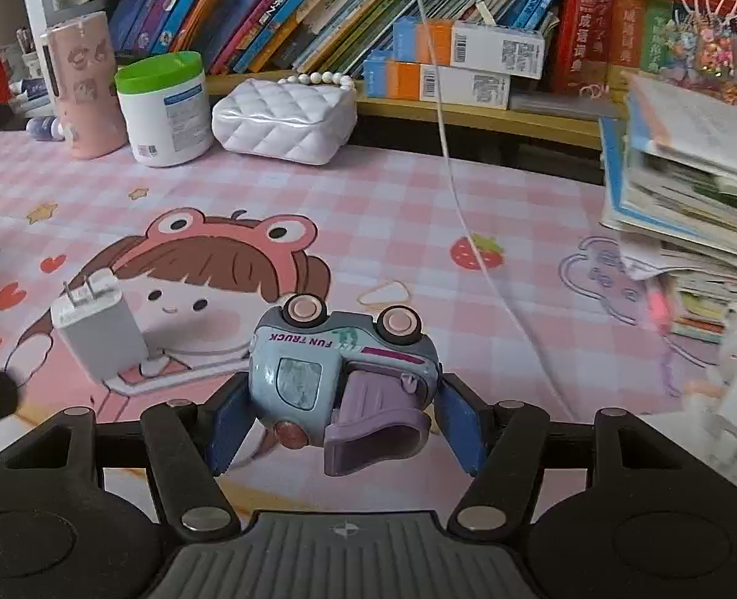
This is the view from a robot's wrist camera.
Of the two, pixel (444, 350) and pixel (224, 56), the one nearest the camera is pixel (444, 350).
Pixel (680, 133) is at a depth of 21 cm.
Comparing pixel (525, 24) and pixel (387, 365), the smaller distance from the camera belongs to pixel (387, 365).
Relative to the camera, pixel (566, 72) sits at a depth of 42 cm.
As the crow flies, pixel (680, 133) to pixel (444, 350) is 19 cm.
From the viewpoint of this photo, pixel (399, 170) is 42 cm away.
